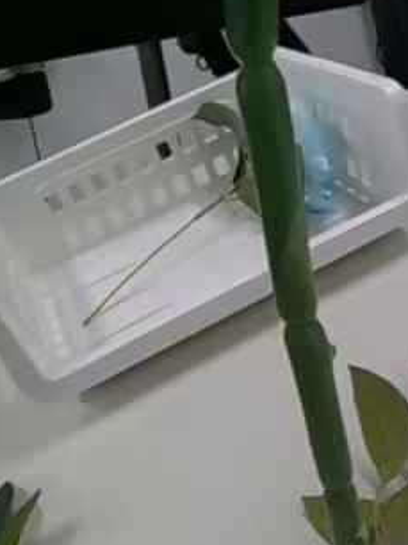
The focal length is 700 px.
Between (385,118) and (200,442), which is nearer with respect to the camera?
(200,442)

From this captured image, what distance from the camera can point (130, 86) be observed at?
2248mm

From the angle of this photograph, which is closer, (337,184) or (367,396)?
(367,396)

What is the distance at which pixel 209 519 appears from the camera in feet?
1.335

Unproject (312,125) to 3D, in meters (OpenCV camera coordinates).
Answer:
(0.101, -0.135, 0.648)

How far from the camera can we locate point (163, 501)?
43.2 centimetres

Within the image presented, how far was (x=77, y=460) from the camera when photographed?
1.627 ft

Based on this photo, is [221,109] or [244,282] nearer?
[244,282]

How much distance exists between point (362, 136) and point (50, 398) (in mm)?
341

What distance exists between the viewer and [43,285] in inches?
28.48

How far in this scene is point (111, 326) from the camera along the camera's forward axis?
61.6 centimetres

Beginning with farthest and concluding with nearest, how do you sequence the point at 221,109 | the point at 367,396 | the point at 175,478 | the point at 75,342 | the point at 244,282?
the point at 221,109
the point at 75,342
the point at 244,282
the point at 175,478
the point at 367,396

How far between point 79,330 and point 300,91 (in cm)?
31.5

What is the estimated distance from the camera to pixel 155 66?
114.6cm

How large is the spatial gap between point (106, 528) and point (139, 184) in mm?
406

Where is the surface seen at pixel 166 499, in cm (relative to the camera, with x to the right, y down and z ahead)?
(-2.3, 14.2, 43.2)

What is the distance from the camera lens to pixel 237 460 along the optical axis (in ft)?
1.438

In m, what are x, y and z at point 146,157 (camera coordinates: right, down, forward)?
(-0.058, -0.118, 0.744)

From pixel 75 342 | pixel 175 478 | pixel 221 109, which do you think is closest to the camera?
pixel 175 478

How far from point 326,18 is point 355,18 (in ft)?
0.352

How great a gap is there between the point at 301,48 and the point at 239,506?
991mm

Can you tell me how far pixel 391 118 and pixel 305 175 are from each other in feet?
0.306

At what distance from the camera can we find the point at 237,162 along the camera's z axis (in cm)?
70.1
